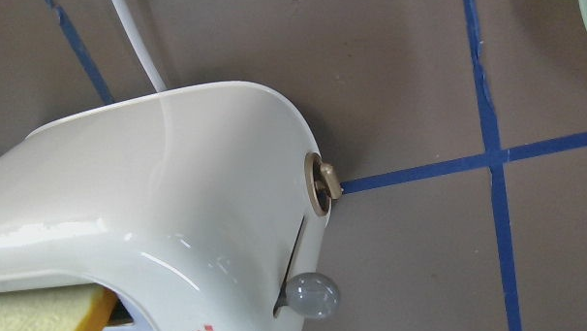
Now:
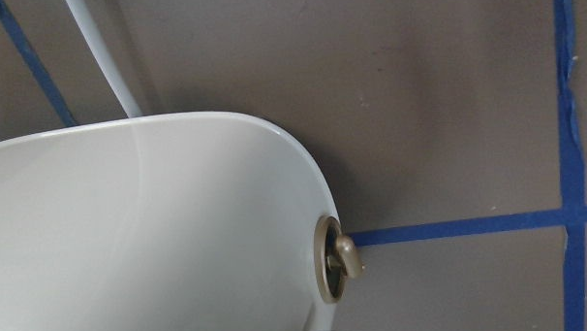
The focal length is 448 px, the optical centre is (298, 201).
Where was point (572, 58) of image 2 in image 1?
[480, 42]
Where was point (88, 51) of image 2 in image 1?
[131, 49]
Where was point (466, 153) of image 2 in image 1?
[414, 115]
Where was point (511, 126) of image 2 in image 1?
[444, 93]
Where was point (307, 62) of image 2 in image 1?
[298, 51]
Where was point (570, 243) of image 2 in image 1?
[493, 180]
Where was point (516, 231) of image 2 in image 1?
[455, 173]
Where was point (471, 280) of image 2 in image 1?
[425, 216]
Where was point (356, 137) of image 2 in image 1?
[335, 106]
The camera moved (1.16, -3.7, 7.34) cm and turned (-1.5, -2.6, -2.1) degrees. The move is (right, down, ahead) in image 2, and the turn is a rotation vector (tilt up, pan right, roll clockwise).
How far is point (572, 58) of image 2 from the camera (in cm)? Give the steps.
Same point in image 1: (480, 42)
Lens distortion: small
With the camera's turn undone = (480, 42) rotated by (1.5, 2.6, 2.1) degrees = (512, 33)
Disparity in x = 512 - 572 = -60 px
Pixels from centre = 512 - 298 = 214 px
Depth = (focal length · move right - pixels from centre · move ahead) / disparity = (448 · 1.16 - 214 · 7.34) / (-60) = (519.68 - 1570.76) / (-60) = -1051.08 / (-60) = 17.5 cm
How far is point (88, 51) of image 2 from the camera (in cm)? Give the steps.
Same point in image 1: (131, 49)
Lens distortion: small
With the camera's turn undone = (131, 49) rotated by (1.5, 2.6, 2.1) degrees = (158, 33)
Disparity in x = 158 - 88 = 70 px
Pixels from centre = 158 - 298 = -140 px
Depth = (focal length · move right - pixels from centre · move ahead) / disparity = (448 · 1.16 - (-140) · 7.34) / 70 = (519.68 - (-1027.6)) / 70 = 1547.28 / 70 = 22.1 cm
